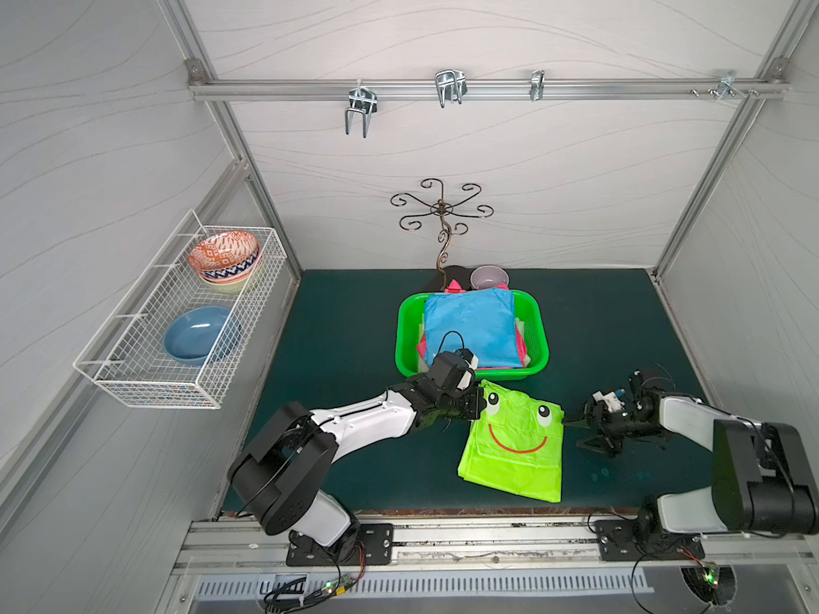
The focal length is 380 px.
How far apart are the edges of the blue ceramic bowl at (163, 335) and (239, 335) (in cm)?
13.5
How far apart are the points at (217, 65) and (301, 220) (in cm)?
39.1
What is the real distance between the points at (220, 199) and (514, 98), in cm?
66.6
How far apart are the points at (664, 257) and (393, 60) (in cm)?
95.8
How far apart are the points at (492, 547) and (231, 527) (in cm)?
53.8
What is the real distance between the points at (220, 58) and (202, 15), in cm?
7.2
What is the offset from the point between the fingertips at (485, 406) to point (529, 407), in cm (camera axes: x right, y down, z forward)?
10.6, 1.1, 3.4
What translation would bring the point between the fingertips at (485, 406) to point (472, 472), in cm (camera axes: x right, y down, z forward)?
-3.2, 12.4, -6.0
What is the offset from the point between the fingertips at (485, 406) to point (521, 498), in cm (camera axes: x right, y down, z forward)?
7.2, 17.8, -6.1
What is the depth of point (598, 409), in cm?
81.0
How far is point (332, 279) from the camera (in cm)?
122.3
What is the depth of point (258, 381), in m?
1.032
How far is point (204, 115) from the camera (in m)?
0.836
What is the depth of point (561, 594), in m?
0.707
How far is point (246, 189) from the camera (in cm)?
98.9
